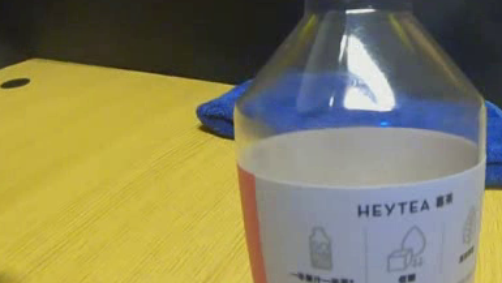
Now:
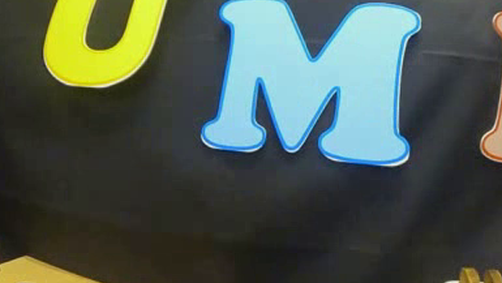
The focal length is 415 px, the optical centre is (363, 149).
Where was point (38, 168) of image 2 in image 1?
out of view
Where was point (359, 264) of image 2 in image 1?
[437, 5]
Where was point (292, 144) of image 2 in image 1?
out of view
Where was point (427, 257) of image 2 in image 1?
out of view
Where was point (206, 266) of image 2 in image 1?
[229, 20]
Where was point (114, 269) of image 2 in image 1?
[118, 48]
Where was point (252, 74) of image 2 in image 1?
out of view
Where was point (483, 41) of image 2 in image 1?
out of view
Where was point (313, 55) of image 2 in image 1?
out of view
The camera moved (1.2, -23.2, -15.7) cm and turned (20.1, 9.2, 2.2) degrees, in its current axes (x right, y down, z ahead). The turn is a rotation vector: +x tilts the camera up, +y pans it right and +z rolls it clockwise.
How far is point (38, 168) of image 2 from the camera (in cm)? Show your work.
Same point in image 1: out of view, so can't triangulate
Depth by eye ≈ 64.8 cm
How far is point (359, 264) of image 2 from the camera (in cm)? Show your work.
Same point in image 1: (437, 5)
Lens distortion: too large to triangulate
Depth by eye ≈ 64.8 cm
